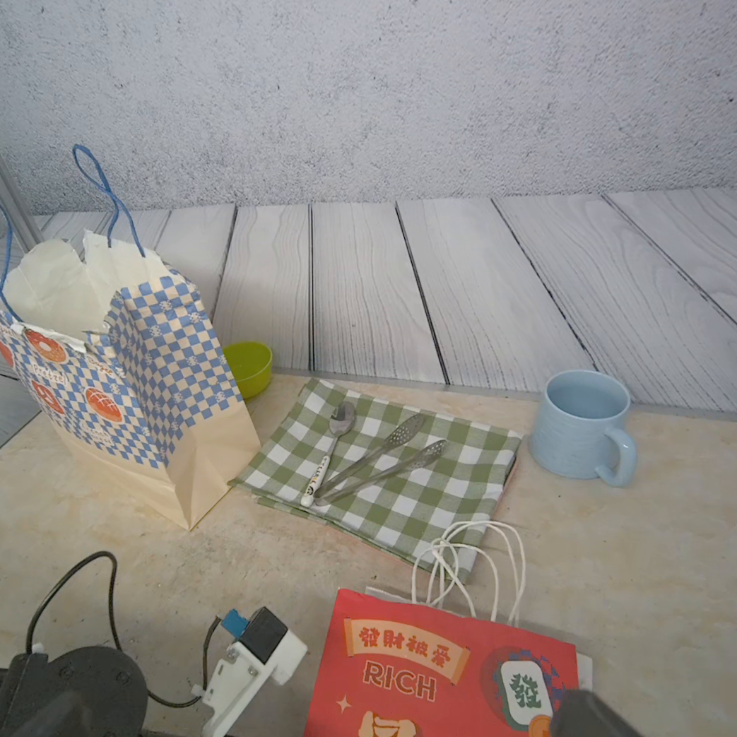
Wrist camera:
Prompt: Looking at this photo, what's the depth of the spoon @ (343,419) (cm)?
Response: about 64.5 cm

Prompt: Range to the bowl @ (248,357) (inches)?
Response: about 30.2 in

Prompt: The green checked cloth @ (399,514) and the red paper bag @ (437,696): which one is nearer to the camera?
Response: the red paper bag

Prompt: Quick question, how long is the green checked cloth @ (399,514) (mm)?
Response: about 298 mm

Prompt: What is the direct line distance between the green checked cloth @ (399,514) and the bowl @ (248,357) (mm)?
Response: about 372 mm

